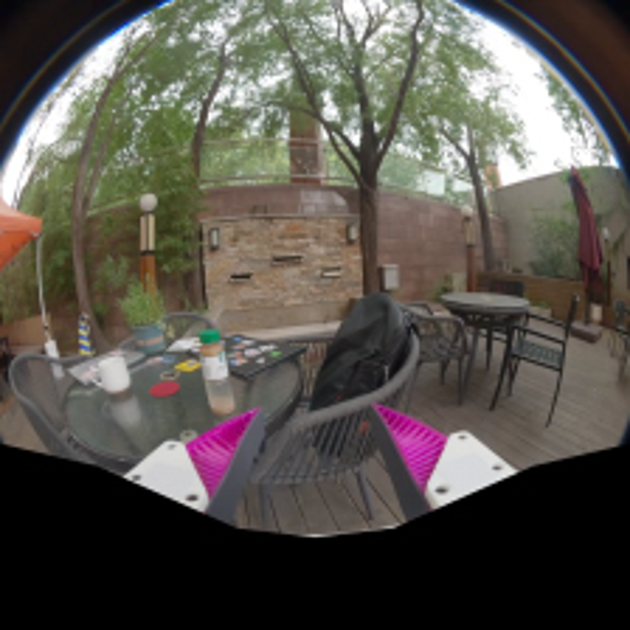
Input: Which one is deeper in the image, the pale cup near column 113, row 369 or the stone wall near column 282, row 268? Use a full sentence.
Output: As for the stone wall near column 282, row 268 and the pale cup near column 113, row 369, the farther away is the stone wall.
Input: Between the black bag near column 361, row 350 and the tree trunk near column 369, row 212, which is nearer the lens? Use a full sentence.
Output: The nearer to the camera, of the tree trunk near column 369, row 212 and the black bag near column 361, row 350, is the black bag.
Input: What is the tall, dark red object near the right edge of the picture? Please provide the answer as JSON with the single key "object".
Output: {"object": "closed patio umbrella"}
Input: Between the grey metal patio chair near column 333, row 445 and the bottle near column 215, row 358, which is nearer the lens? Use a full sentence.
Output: Of the bottle near column 215, row 358 and the grey metal patio chair near column 333, row 445, the one in front from the camera's view is the bottle.
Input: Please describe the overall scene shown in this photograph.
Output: The photograph shows an outdoor patio with wooden decking, furnished with tables and chairs and bordered by walls and leafy trees. Various small items are spread across the table on the left, while the two magenta and dark grey fingers of a gripper extend into the foreground.
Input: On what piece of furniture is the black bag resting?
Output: On a woven patio chair
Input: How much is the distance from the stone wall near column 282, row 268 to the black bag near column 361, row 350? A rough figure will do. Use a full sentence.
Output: From the stone wall near column 282, row 268 to the black bag near column 361, row 350 it is 3255 millimeters.
